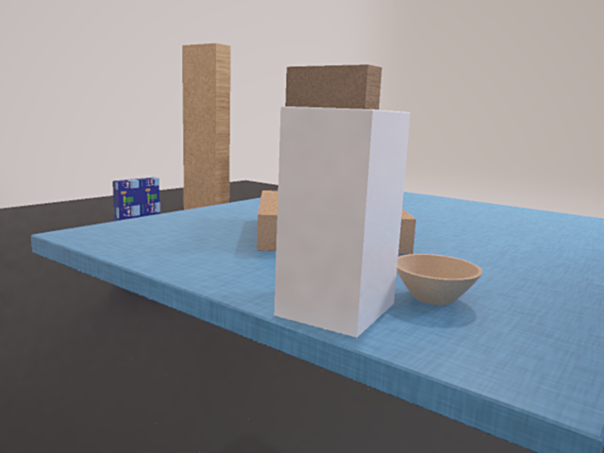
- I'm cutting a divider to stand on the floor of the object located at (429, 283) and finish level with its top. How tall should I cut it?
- Around 32 mm.
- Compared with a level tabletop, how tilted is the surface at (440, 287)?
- Around 58 degrees.
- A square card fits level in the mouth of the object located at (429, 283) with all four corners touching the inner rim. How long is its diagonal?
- Around 91 mm.
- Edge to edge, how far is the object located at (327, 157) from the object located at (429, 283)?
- Around 7 mm.
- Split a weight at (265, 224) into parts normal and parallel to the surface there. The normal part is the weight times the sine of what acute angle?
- Around 0 degrees.
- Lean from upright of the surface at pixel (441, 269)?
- Around 34 degrees.
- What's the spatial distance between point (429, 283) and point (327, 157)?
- Around 188 mm.
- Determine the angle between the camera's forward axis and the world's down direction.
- Around 77 degrees.
